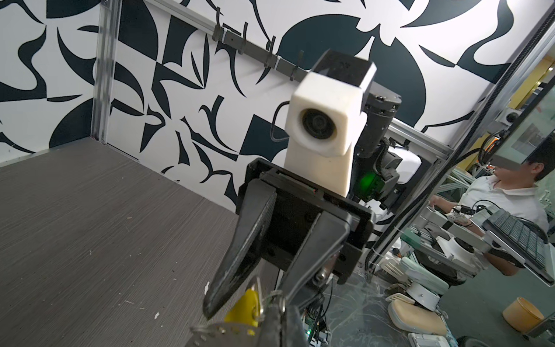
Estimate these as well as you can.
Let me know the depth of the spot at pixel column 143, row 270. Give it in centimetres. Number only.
52.8
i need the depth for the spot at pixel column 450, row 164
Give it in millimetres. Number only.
666
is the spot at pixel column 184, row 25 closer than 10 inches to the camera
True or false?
false
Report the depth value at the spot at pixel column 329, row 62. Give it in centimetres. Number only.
13.0
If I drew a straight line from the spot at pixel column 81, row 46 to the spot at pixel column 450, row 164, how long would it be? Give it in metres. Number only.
1.060
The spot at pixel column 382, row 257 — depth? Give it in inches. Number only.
32.2
